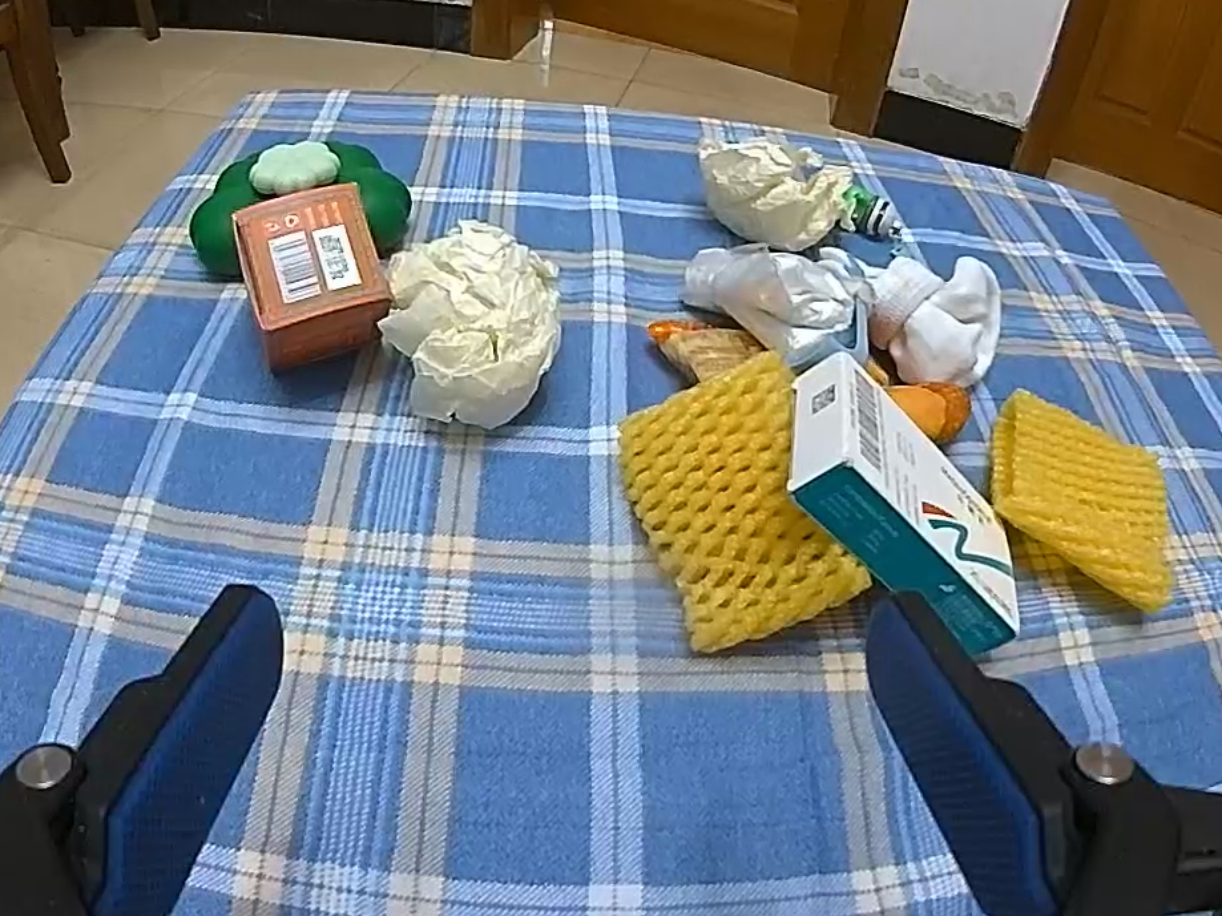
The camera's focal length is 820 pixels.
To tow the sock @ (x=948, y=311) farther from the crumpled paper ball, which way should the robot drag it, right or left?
Right.

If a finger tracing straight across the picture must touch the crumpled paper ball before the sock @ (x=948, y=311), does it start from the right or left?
Left.

